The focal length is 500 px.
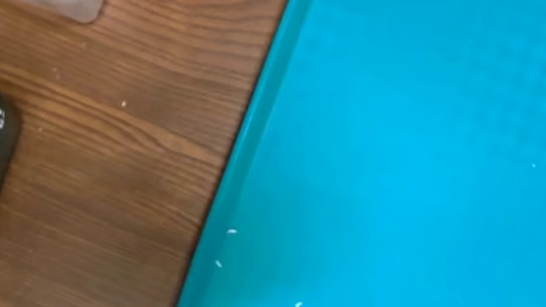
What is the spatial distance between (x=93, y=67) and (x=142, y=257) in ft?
0.461

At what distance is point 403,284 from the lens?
1.193 ft

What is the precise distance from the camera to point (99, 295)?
348 mm

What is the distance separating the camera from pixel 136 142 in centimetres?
35.4

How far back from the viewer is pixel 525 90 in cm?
37.6

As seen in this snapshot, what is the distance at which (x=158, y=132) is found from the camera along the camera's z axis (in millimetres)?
356

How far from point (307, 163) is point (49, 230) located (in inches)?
7.60

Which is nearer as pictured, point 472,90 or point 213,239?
point 213,239

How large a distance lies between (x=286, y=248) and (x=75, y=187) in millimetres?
159

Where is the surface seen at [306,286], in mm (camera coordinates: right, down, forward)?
(24, 98, 358)

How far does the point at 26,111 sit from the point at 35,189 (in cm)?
5.6

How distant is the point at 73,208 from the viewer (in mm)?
349

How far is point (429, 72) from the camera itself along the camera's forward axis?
37.0 centimetres

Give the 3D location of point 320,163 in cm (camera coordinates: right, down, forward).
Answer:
(3.4, 0.8, 36.2)

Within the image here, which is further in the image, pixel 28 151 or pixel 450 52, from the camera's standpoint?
pixel 450 52

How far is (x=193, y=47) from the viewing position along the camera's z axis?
0.359 m

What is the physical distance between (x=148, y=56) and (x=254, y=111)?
86 mm

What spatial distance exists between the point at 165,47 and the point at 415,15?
18.2cm

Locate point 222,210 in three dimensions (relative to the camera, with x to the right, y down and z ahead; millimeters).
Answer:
(-36, 41, 350)

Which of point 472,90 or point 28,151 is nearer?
point 28,151

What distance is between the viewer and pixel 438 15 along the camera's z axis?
372 millimetres
